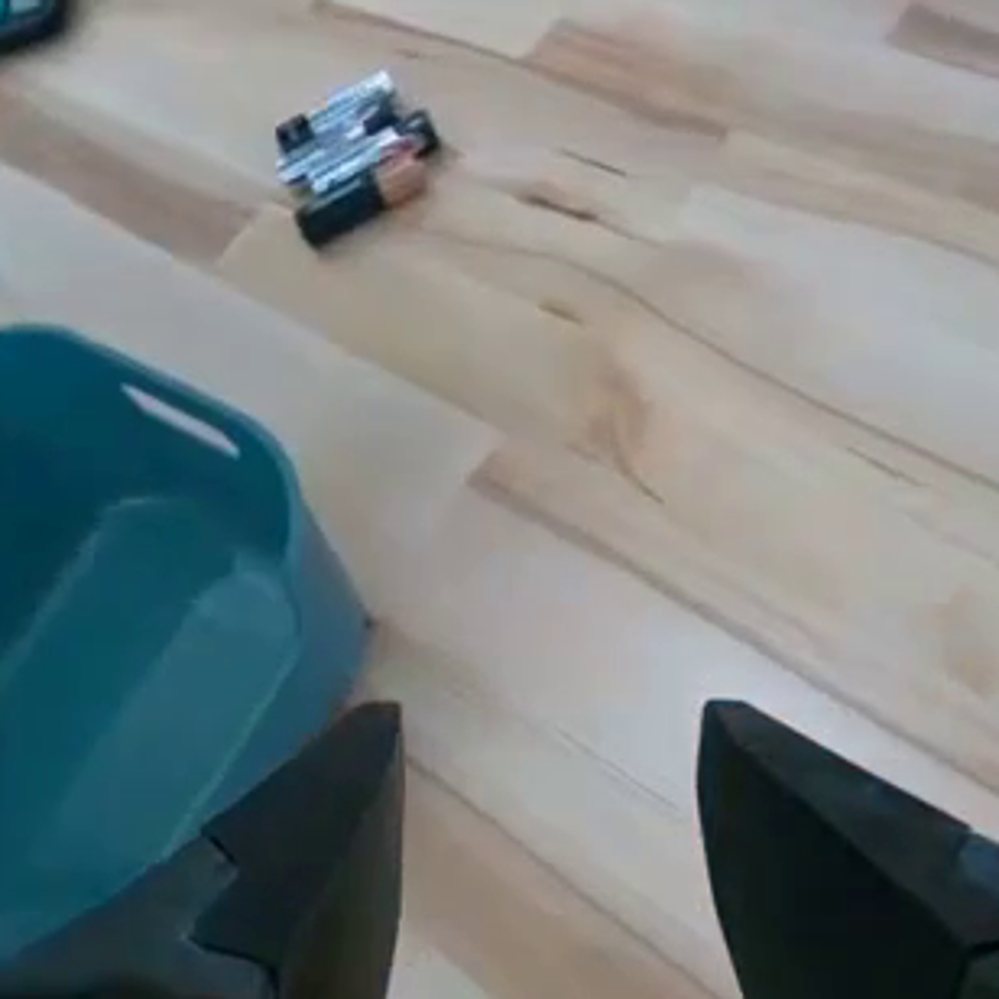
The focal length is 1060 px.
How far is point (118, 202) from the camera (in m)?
0.445
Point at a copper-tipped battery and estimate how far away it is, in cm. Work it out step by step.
Position in the image: (384, 189)
Opposite edges: (304, 229), (424, 166)
Size in pixels = sqrt((424 - 304)**2 + (229 - 166)**2) = 136 px
Real size ~ 4.9 cm
Depth = focal length * real size / size in pixels = 1060 * 4.9 / 136 = 38.2 cm
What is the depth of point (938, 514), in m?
0.278
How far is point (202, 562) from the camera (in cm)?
34.5
